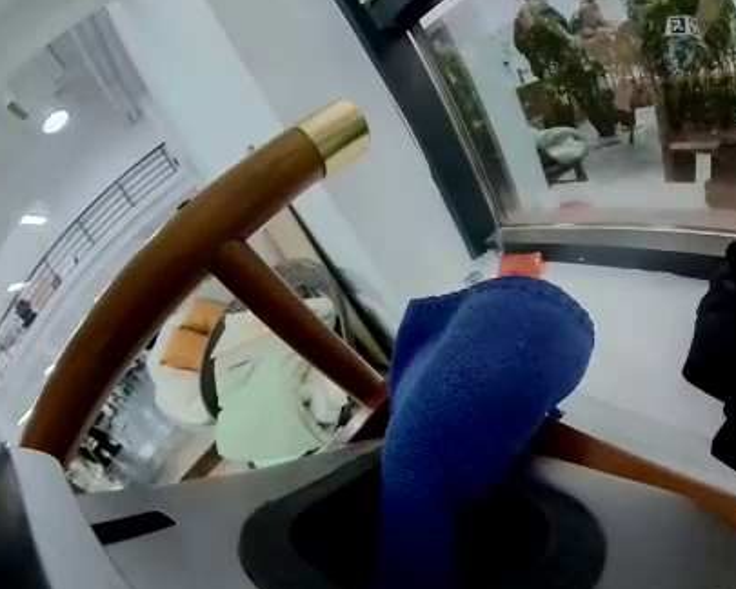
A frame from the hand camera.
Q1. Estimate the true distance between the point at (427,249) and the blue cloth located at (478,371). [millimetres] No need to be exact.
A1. 605mm.

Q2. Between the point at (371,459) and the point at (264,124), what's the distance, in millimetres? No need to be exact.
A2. 634mm.

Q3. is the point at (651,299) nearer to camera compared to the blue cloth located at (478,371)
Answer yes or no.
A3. No.

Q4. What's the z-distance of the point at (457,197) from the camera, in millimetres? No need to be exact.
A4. 639mm.

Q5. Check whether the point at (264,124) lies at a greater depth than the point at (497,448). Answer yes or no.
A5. Yes.

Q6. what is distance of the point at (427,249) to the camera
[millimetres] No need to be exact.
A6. 643mm.

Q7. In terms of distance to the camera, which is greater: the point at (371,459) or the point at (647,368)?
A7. The point at (647,368).

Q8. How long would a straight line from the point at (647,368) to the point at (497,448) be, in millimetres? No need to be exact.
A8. 397mm.

